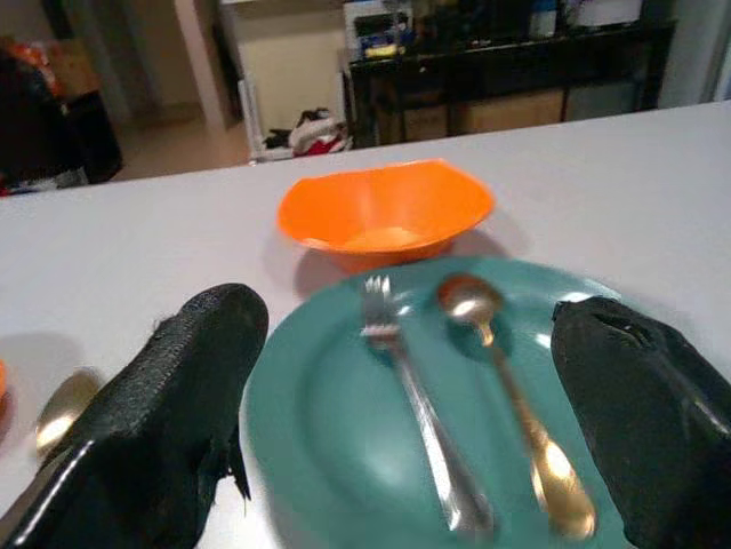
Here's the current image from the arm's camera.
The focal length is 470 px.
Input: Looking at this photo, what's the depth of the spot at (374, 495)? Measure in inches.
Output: Approximately 7.8in.
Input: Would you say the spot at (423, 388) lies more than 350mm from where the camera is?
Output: no
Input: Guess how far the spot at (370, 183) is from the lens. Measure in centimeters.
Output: Somewhere near 44.8cm.
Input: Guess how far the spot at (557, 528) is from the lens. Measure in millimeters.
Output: I'd say 174mm.
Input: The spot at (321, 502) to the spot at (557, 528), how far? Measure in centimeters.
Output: 9.1cm
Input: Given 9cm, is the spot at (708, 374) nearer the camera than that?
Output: yes
